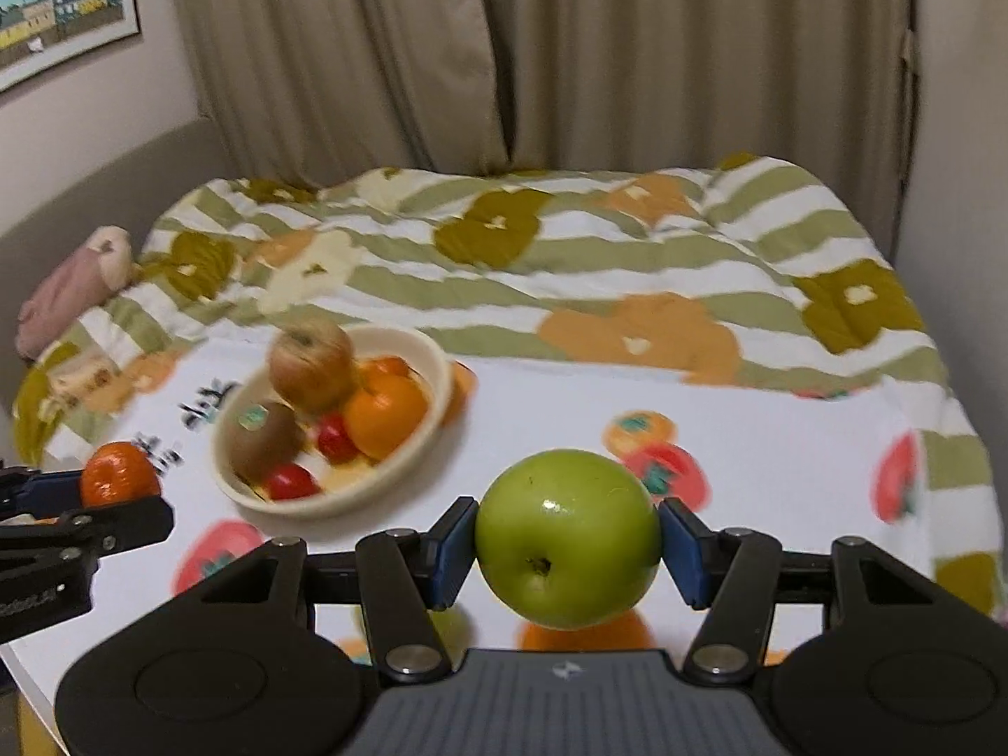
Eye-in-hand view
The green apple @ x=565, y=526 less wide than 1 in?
no
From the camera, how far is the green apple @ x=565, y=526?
Roughly 4.5 in.
